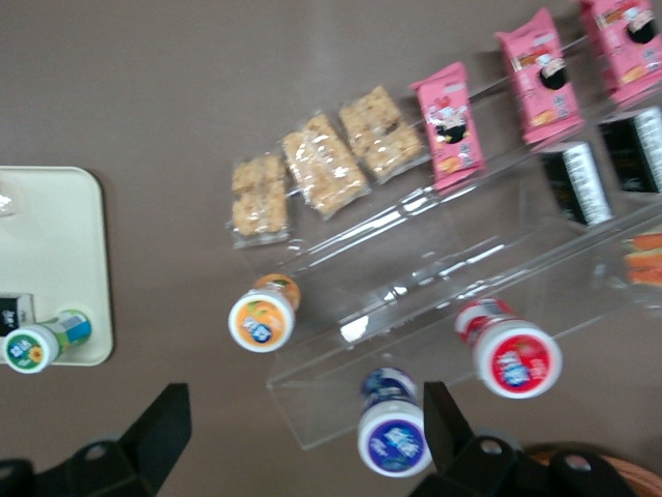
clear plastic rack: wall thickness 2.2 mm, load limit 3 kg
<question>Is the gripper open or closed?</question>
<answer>The gripper is open.</answer>
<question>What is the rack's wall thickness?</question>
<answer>2.2 mm</answer>
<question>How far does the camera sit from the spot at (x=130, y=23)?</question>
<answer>48.0 centimetres</answer>
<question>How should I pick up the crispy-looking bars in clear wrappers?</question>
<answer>Gently, without crushing them</answer>
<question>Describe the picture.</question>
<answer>Two black gripper fingers are above a grey-brown surface with wrapped snacks, small white-lidded bottles and dark boxes around a clear plastic rack, with a pale tray at the left.</answer>
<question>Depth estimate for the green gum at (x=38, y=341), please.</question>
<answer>45.8 centimetres</answer>
